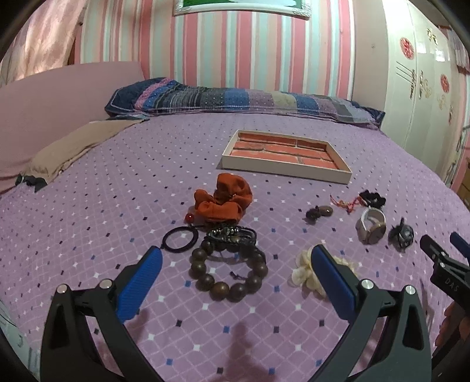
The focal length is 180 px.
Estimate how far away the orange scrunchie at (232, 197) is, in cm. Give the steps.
True size ≈ 9.3 cm
Edges: (194, 195), (252, 199)
Apparent size = √((252 - 194)² + (199 - 195)²) = 58 px
Distance = focal length × true size / apparent size = 180 × 9.3 / 58 = 28.9 cm
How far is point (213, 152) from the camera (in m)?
0.53
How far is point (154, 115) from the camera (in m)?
1.11
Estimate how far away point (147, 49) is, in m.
1.30
